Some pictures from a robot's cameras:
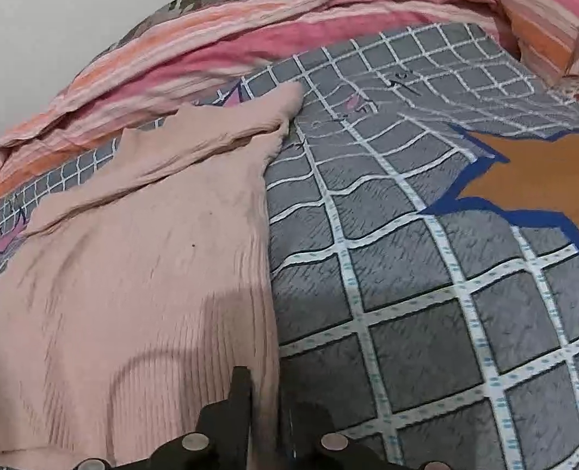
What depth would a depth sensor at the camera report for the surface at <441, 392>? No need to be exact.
Approximately 10 centimetres

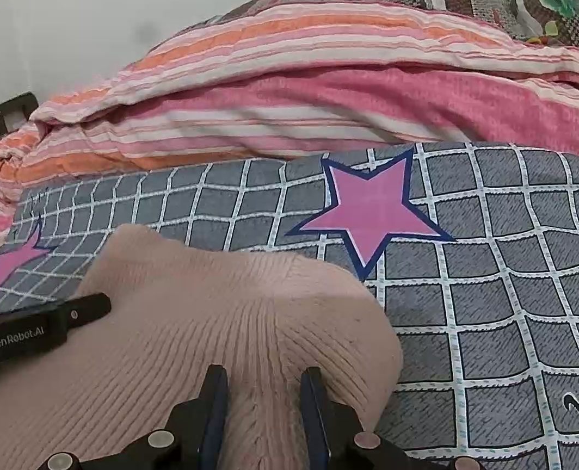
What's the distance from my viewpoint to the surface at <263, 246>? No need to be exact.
Approximately 27 centimetres

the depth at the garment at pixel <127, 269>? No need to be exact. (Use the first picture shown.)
Approximately 19 centimetres

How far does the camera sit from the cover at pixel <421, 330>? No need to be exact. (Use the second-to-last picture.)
Approximately 11 centimetres

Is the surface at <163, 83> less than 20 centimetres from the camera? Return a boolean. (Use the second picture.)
False

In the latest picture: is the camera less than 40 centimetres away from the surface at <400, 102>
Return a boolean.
True

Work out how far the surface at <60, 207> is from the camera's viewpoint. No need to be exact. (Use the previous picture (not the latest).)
Approximately 35 centimetres

